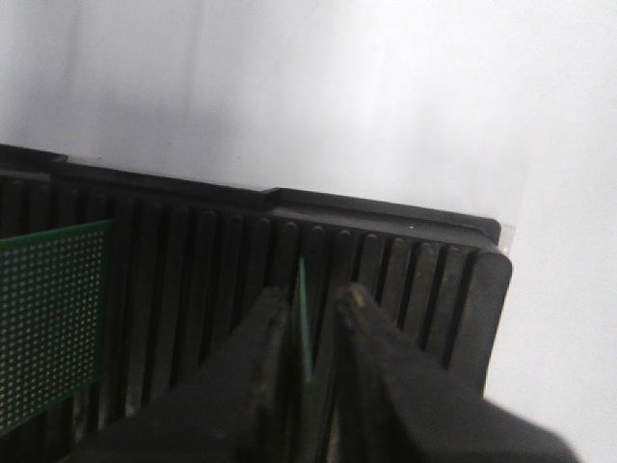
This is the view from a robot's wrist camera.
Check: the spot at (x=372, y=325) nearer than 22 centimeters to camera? yes
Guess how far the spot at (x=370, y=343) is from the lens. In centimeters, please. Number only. 8.5
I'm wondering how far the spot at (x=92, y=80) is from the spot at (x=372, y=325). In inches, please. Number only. 6.1
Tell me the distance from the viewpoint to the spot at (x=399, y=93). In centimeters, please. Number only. 19.0
